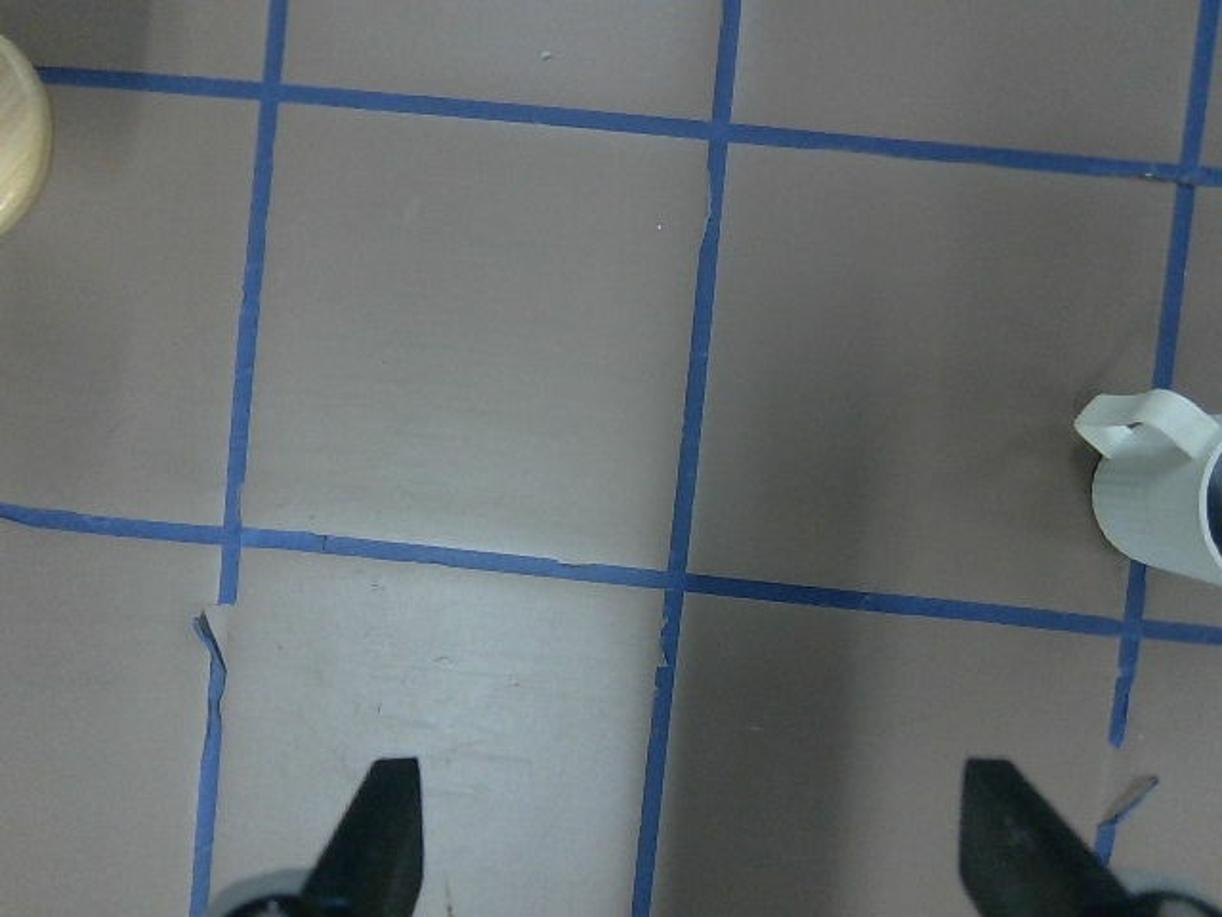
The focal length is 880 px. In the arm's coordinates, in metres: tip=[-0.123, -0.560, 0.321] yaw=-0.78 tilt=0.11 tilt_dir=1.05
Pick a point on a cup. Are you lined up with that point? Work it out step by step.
Cup: at (1156, 495)
Where the gripper would land: (657, 569)
Offset right in the image ~ 0.224 m
Offset up in the image ~ 0.040 m
Image right, in the arm's axes = (cos(yaw), sin(yaw)) = (cos(-0.78), sin(-0.78)) = (0.711, -0.703)
Image up, in the arm's axes = (-sin(yaw), cos(yaw)) = (0.703, 0.711)
Move = offset right * image right + offset up * image up = 0.224 * (0.711, -0.703) + 0.040 * (0.703, 0.711) = (0.187, -0.129) m
Target = tip + move = (-0.123, -0.560) + (0.187, -0.129) = (0.064, -0.689) m
Length of the move = sqrt(0.187**2 + (-0.129)**2) = 0.227 m
Lined up (within 0.02 m)? 0.227 >= 0.02, so no
